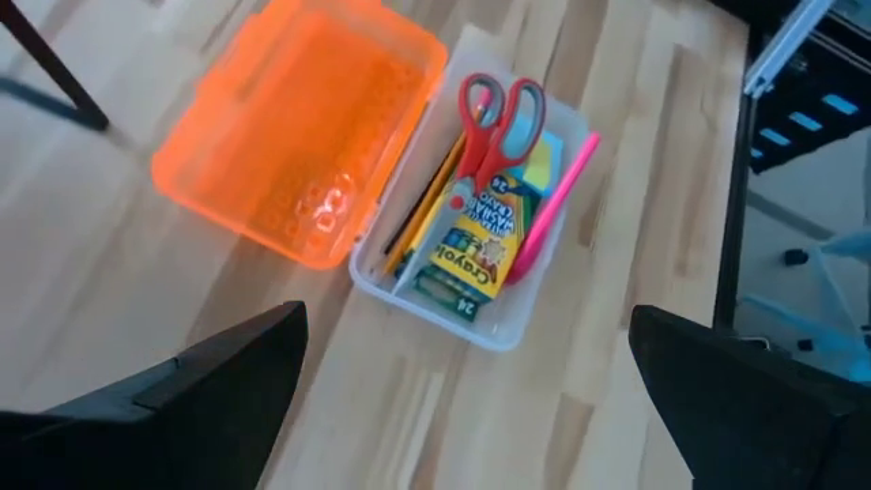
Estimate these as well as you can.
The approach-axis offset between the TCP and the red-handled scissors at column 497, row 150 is 24 cm.
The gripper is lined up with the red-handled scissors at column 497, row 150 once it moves 3 cm right and 1 cm up.
